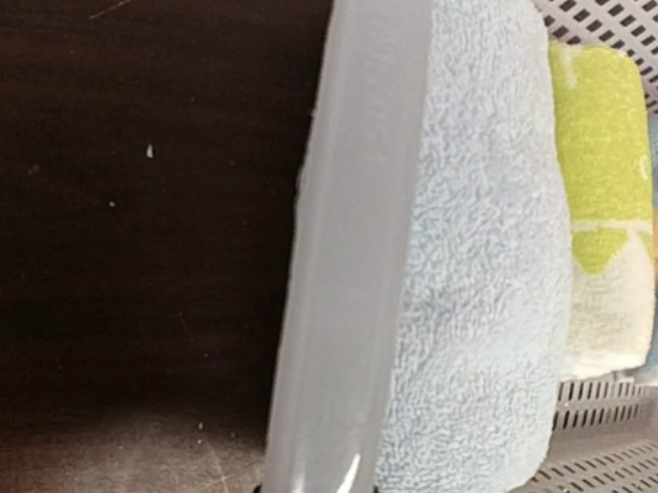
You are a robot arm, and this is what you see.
[request] How far away does the white perforated plastic basket at [363, 181] sit from the point where this was shot in cm?
[reply] ~6.3 cm
[request] What's the depth to the spot at [357, 291] in cm?
[reply] ~6.2 cm
[request] How far from the camera would you say the spot at [220, 394] is in cm?
[reply] ~16.0 cm
[request] Which sits further from the lens, the spot at [569, 428] or the spot at [162, 252]?
[reply] the spot at [569, 428]
